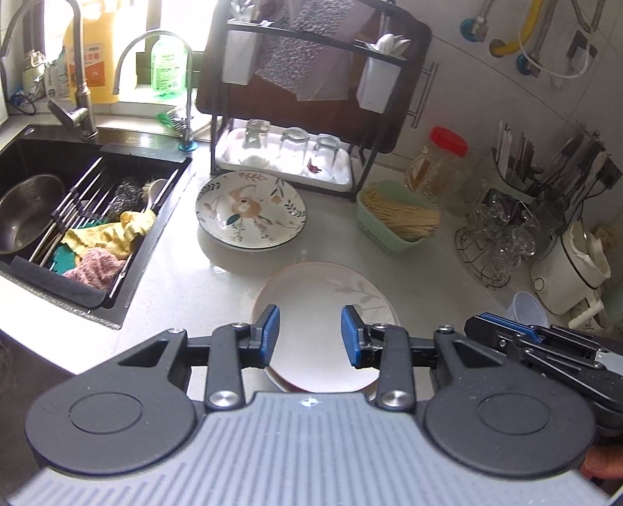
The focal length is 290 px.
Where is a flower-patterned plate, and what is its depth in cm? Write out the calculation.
Location: (251, 210)
Edge pixels: (195, 208), (306, 213)
Size in the image = sqrt((306 - 195)^2 + (213 - 208)^2) = 111 px
Real size: about 18.7 cm
Depth = focal length * real size / size in the image = 290 * 18.7 / 111 = 48.9 cm
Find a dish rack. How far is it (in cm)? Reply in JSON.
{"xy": [291, 32], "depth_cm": 34.3}
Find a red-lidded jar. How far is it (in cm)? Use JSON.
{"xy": [440, 164], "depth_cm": 54.1}
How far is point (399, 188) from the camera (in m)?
0.559
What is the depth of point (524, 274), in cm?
59.6
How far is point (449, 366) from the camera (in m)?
0.071
